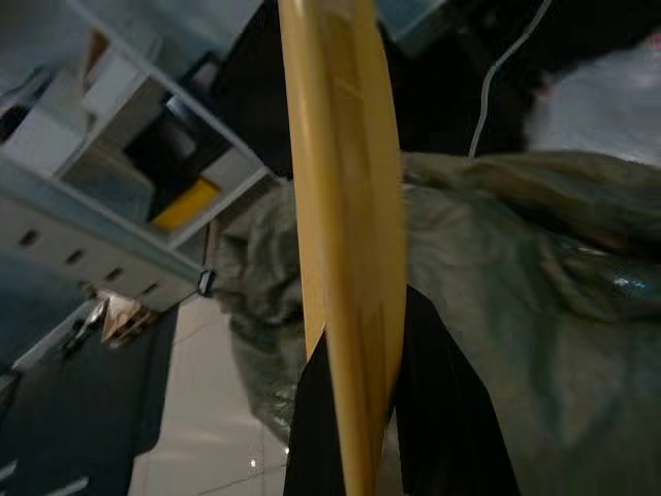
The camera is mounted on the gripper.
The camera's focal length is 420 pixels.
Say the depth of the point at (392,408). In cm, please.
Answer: From the viewpoint of this photo, the point at (392,408) is 6.9 centimeters away.
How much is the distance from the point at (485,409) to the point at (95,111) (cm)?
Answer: The segment joining the point at (485,409) and the point at (95,111) has a length of 135.1 centimeters.
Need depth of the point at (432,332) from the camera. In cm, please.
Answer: Seen from the camera, the point at (432,332) lies at a depth of 7.8 centimeters.
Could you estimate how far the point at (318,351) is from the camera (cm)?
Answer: The depth of the point at (318,351) is 7.4 centimeters.
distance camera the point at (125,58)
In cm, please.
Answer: The distance between the camera and the point at (125,58) comes out to 103.7 centimeters.
